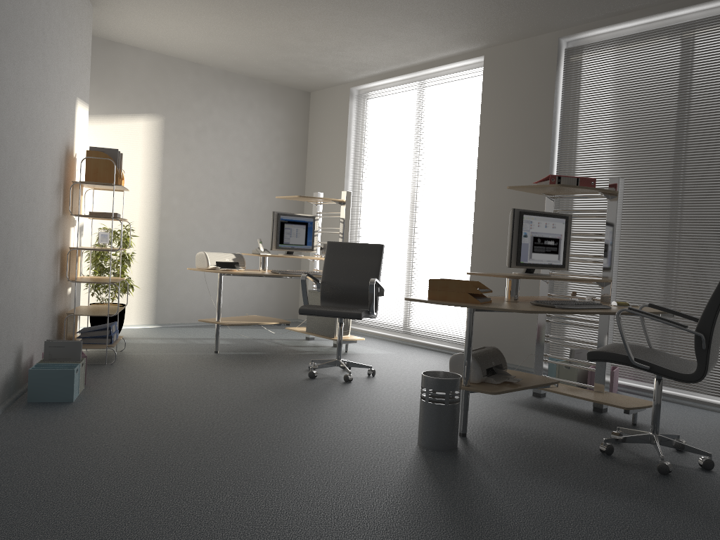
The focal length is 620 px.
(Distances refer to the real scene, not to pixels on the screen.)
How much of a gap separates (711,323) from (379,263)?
2613 mm

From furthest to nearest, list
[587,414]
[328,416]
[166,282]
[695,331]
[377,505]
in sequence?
[166,282] > [587,414] > [328,416] > [695,331] > [377,505]

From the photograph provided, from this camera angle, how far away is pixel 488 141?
19.5ft

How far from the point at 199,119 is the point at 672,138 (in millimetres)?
4888

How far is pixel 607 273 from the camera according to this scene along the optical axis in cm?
414

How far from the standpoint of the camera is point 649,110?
4.88 meters

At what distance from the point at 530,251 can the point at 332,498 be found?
2.19 metres

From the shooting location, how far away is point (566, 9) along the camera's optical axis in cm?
495

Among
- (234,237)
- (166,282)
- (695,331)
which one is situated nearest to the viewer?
(695,331)

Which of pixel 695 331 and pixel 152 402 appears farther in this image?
pixel 152 402

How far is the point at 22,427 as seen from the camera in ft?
10.3

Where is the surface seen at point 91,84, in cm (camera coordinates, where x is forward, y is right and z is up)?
(632, -272, 188)

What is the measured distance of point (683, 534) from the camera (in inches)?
91.8

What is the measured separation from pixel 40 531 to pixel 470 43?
5300 mm

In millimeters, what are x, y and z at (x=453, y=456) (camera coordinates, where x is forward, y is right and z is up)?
(3076, 460, -921)

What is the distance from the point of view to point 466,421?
135 inches

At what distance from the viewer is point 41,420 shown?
10.8 ft

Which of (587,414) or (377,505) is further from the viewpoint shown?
(587,414)

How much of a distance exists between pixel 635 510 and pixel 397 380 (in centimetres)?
242

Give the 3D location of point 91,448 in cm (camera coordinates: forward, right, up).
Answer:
(289, -125, -83)

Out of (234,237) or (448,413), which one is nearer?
(448,413)

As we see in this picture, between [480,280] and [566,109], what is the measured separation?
67.9 inches

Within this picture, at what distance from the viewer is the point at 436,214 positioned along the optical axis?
6.52 meters
